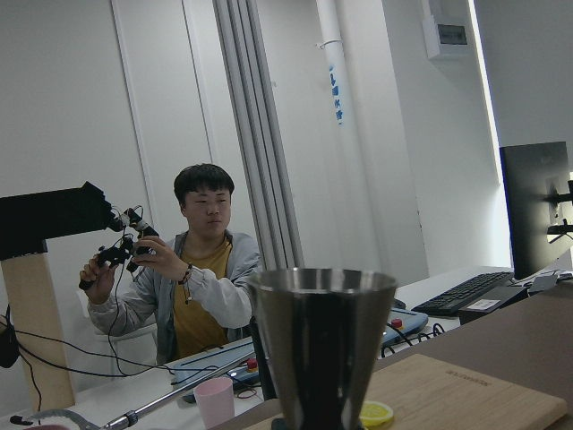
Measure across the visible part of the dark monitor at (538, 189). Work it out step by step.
Real size ≈ 31.7 cm
Opposite edges: (533, 144), (547, 265)
Size in the image = sqrt((547 - 533)^2 + (265 - 144)^2) = 122 px
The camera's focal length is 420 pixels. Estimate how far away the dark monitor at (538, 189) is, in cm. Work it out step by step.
Depth = focal length * real size / size in the image = 420 * 31.7 / 122 = 109.1 cm
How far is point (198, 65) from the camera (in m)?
2.608
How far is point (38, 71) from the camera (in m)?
2.208
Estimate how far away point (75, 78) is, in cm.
228.8
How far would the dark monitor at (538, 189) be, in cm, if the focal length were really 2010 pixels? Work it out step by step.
Depth = focal length * real size / size in the image = 2010 * 31.7 / 122 = 522.3 cm
